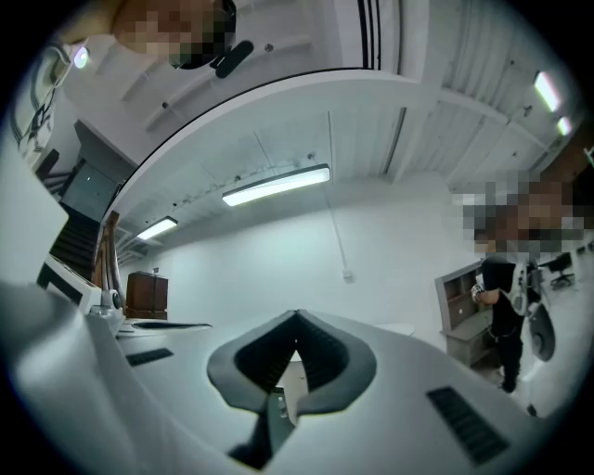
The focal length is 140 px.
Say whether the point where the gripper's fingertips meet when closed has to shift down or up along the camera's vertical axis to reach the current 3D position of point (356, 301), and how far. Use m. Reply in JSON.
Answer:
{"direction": "down", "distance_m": 0.587}

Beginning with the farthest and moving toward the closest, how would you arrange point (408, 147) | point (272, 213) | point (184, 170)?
1. point (272, 213)
2. point (184, 170)
3. point (408, 147)

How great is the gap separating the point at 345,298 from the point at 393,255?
28.17 inches

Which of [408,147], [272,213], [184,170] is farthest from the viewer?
[272,213]

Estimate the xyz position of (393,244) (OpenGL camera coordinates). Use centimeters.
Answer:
(112.8, -5.6, -141.6)

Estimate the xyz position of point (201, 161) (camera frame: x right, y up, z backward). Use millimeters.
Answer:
(-1028, 853, -1246)

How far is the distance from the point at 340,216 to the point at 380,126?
1126 millimetres

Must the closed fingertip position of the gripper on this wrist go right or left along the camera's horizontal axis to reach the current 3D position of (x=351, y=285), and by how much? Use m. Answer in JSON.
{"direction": "right", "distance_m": 0.595}

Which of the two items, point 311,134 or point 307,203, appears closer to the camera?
point 311,134

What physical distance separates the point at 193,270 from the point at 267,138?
2139 mm

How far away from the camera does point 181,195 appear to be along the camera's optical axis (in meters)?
1.593

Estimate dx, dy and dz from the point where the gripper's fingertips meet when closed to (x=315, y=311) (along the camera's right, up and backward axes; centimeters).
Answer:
(21.0, -70.5, -127.0)

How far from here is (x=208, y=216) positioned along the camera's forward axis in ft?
7.176

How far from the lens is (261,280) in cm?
162.7

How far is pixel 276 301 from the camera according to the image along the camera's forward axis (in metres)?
1.503

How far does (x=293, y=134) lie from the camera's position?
1.191 metres

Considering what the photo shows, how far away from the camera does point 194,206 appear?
1868mm

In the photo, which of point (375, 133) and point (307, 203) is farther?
point (307, 203)

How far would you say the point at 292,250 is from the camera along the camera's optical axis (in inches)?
65.73

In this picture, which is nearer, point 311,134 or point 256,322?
point 311,134

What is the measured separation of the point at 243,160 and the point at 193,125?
2.046 ft

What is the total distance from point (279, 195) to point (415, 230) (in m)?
1.881

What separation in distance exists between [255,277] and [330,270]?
904 mm

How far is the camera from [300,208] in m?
1.858

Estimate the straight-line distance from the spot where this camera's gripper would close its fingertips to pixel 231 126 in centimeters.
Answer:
141.6

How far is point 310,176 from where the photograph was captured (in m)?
1.267

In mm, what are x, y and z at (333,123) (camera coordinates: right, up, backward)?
(365, 1120, -1100)
